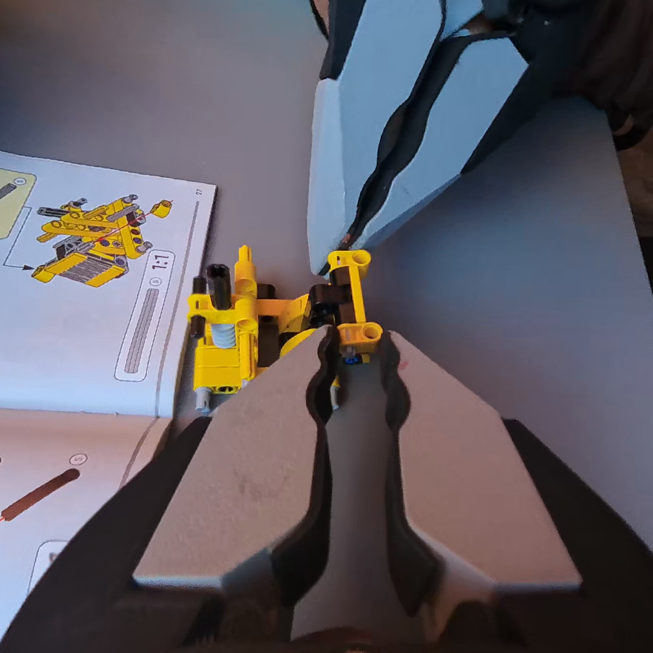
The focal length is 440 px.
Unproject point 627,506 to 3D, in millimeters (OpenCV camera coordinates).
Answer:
(128, 77, 168)

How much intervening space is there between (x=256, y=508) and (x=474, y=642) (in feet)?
0.129

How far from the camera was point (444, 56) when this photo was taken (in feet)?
0.511

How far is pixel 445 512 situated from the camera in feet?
0.228

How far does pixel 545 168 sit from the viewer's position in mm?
283

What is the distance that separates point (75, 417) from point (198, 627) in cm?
12.0

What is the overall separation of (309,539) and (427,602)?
0.076ft

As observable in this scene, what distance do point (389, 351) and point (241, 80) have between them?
0.224m

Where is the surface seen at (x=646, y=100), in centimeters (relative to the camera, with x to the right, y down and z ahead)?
(22.4, -15.5, 30.8)

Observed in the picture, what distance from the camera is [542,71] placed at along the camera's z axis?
16.1 centimetres

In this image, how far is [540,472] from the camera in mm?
76

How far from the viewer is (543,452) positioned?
8.1 centimetres

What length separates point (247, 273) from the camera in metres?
0.156

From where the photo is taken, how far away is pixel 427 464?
0.261 feet

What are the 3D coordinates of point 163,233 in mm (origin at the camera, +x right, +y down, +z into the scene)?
(-71, -39, 206)

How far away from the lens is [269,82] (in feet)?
0.919
